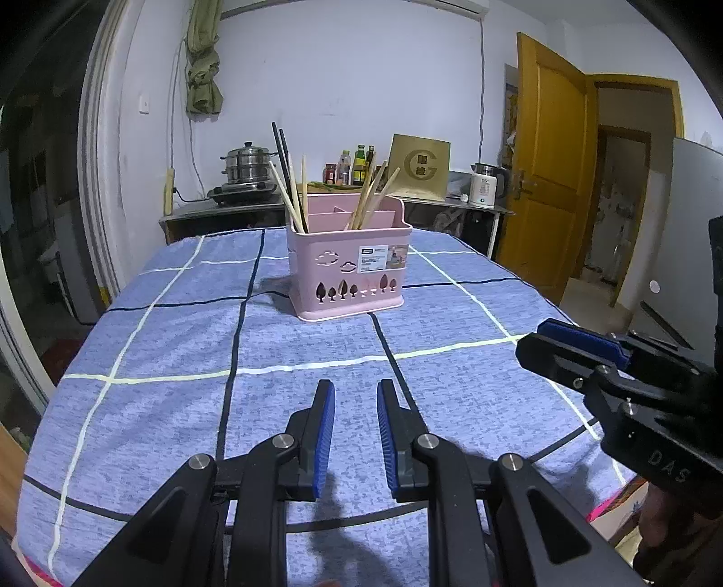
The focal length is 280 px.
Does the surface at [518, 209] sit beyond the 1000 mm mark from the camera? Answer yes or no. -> yes
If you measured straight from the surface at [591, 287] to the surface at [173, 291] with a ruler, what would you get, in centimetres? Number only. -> 371.0
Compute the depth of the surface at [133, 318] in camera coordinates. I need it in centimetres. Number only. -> 31.0
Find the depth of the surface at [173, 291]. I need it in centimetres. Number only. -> 38.0
